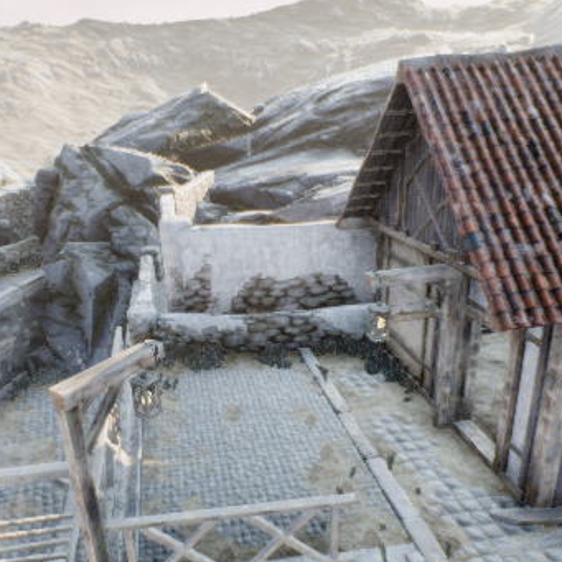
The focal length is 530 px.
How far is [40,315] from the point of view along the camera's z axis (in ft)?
62.4

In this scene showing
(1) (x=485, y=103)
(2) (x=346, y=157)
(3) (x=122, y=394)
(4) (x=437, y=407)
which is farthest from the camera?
(2) (x=346, y=157)

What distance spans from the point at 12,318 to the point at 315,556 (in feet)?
50.4

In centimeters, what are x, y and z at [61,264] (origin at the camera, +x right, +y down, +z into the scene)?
(-832, -61, 1898)

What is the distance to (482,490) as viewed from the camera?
27.0 feet

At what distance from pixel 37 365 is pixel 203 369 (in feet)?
33.6

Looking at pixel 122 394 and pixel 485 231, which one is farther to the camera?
pixel 122 394

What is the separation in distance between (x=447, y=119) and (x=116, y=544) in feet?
25.1

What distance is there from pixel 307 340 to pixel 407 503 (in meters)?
5.49

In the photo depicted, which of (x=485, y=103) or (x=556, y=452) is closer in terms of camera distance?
(x=556, y=452)

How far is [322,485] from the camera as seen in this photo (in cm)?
828

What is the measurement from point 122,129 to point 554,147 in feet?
82.9

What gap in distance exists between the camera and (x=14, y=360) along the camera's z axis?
17.9m

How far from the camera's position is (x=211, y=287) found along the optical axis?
42.2 ft

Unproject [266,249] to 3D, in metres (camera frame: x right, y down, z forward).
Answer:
(-0.43, -0.71, 12.66)

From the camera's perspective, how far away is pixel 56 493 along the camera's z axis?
12.6m

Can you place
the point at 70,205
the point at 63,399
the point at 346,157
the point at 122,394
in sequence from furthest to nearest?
the point at 346,157, the point at 70,205, the point at 122,394, the point at 63,399

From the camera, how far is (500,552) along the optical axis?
7.10 meters

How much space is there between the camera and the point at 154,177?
21251mm

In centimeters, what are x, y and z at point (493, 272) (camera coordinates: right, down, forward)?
(253, -7, 696)

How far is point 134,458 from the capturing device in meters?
8.77

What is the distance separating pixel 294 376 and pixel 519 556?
5.58m

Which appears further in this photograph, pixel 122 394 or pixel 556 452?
pixel 122 394
